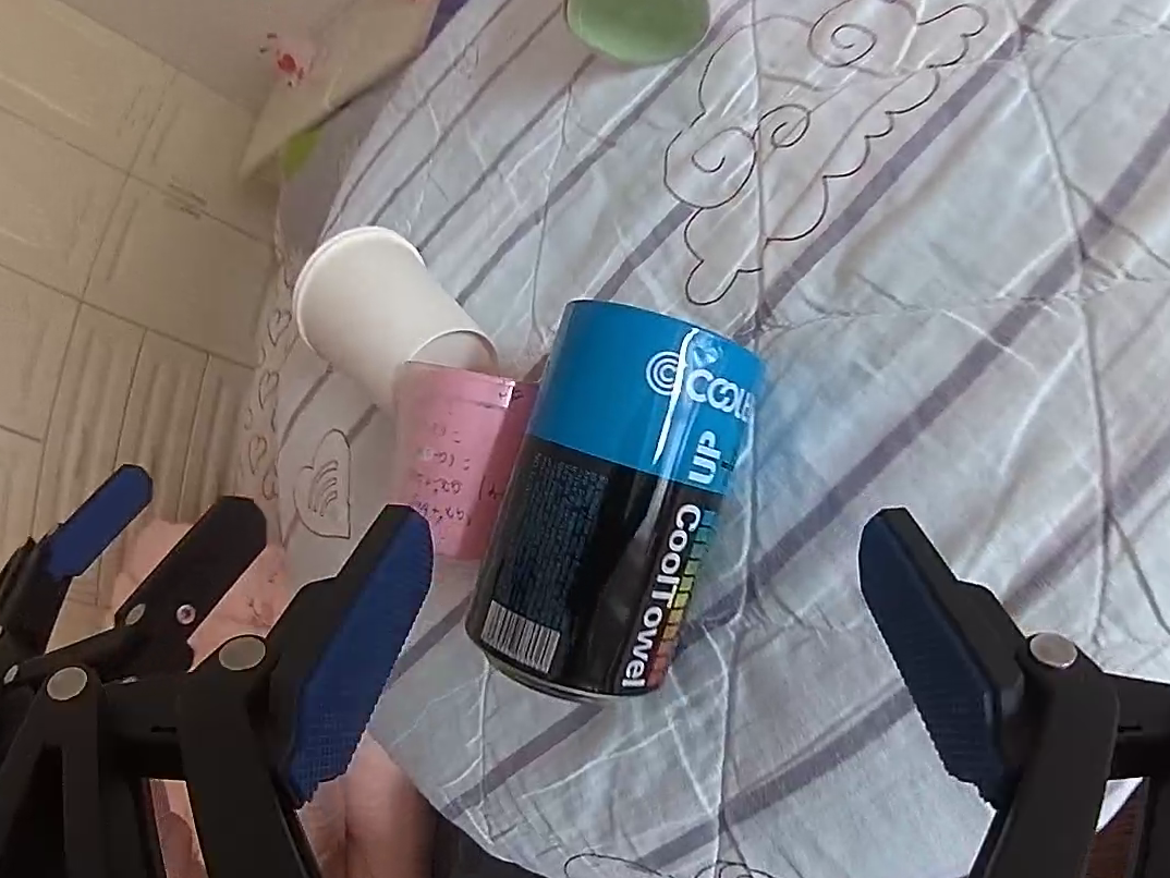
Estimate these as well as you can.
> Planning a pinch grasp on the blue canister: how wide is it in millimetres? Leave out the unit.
60
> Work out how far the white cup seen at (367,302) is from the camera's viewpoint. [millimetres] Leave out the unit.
279
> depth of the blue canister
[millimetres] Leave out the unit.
180
